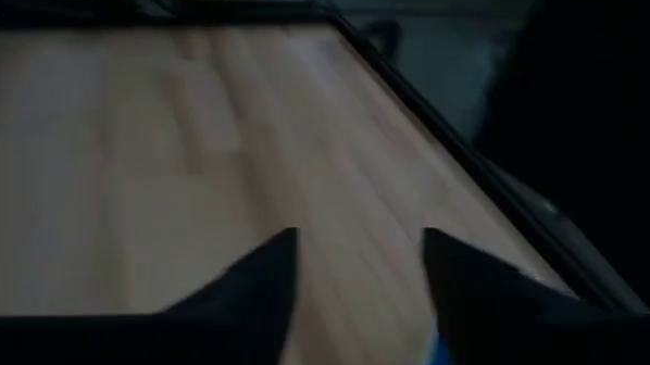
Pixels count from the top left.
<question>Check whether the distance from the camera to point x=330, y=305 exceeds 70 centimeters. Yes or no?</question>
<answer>no</answer>
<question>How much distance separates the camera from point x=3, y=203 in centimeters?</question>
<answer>30.8 centimeters</answer>
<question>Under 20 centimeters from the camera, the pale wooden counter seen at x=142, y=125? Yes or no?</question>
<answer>no</answer>
